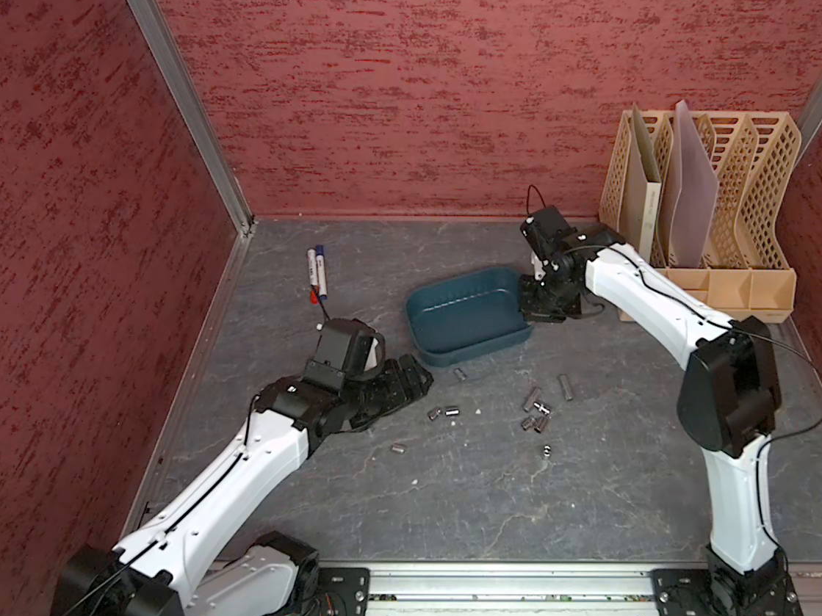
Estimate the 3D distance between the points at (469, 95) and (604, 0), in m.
0.286
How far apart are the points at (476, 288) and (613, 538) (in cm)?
50.5
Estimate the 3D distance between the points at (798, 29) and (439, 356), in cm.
84.9
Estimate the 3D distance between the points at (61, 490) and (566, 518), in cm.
71.5
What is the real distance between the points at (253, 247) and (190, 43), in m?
0.441
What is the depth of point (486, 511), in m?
0.832
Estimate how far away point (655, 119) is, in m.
1.056
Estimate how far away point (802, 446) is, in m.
0.907
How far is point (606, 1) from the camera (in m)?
0.878
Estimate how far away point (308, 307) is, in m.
1.077
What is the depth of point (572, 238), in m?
0.693
